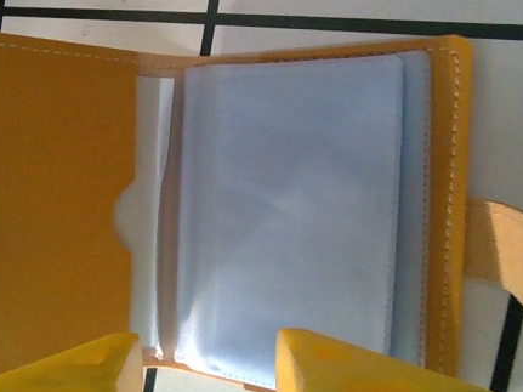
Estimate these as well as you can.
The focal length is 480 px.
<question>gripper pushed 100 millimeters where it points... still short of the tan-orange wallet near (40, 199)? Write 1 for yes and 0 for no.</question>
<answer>0</answer>
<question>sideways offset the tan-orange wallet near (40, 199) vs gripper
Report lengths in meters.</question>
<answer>left by 0.046</answer>
